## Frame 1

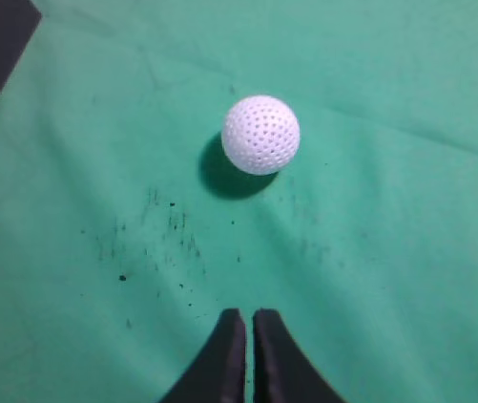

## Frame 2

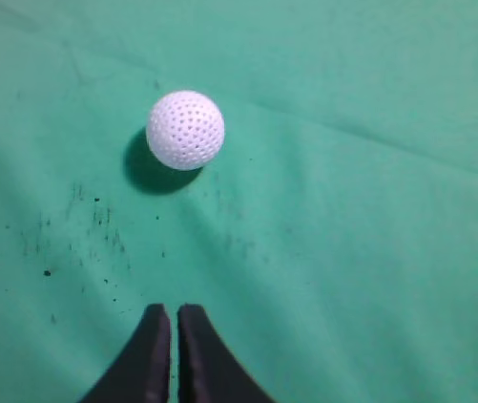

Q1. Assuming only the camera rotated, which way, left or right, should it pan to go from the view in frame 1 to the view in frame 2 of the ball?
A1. right

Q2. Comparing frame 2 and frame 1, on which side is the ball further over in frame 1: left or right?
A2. right

